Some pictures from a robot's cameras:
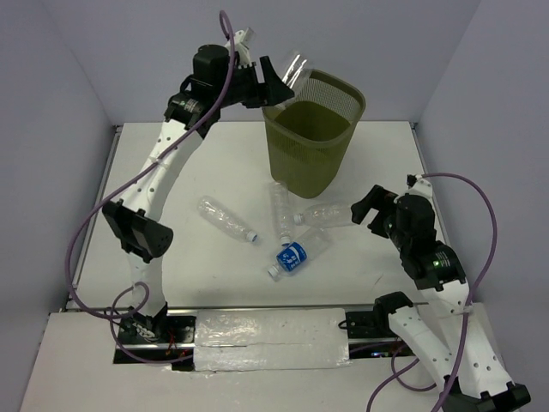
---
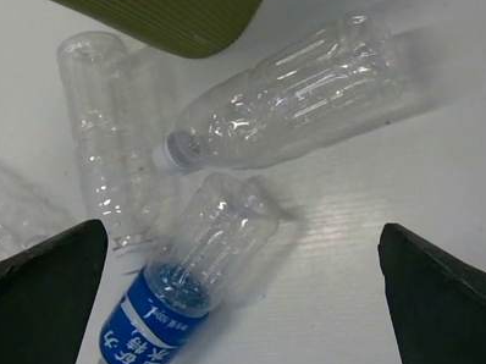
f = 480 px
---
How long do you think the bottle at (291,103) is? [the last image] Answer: 8.1 inches
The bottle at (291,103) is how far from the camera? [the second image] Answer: 12.6 inches
